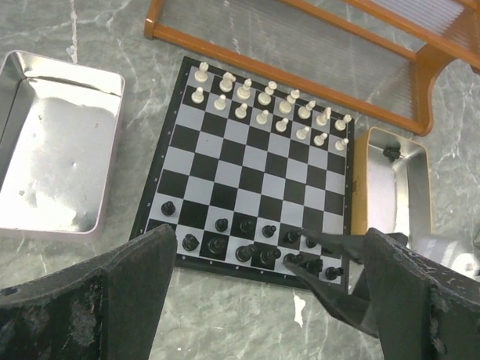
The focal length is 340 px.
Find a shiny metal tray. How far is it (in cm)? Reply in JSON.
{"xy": [34, 180], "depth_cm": 36.4}
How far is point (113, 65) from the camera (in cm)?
44.2
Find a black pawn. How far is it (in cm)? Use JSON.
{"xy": [168, 208], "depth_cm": 38.7}
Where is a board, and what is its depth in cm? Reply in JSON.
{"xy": [235, 170], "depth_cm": 44.4}
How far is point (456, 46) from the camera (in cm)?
49.8
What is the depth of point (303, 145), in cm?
50.1
